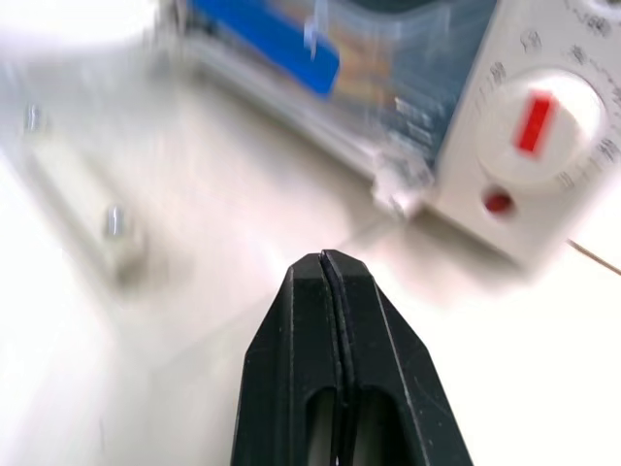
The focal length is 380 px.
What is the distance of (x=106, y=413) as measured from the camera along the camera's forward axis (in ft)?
0.456

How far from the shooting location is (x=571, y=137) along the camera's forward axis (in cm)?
13.4

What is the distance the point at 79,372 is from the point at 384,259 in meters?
0.141

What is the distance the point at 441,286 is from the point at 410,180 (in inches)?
2.09

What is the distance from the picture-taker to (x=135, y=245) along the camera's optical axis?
18.8cm

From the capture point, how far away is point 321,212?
0.214 metres

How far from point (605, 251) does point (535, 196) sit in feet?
0.285

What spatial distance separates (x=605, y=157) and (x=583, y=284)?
0.077 metres

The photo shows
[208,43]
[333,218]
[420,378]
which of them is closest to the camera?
[420,378]

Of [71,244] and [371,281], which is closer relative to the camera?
[371,281]

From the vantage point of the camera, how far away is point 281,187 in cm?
22.8

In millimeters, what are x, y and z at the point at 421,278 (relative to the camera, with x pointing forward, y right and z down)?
(185, 57, 22)

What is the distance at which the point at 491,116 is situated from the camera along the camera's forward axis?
153mm

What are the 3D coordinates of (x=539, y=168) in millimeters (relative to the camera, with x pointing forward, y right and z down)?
(144, 89, -24)

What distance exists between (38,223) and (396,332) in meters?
0.200

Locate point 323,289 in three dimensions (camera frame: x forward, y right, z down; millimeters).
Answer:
(74, 4, 11)

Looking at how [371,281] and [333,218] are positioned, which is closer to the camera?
[371,281]

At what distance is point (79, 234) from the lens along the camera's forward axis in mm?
191

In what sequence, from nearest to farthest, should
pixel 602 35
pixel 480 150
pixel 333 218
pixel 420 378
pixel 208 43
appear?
1. pixel 420 378
2. pixel 602 35
3. pixel 480 150
4. pixel 333 218
5. pixel 208 43

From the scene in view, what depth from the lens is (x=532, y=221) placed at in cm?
16.2

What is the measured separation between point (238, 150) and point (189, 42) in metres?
0.102

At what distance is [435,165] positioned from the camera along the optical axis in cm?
18.4

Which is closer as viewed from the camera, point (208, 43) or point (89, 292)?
point (89, 292)
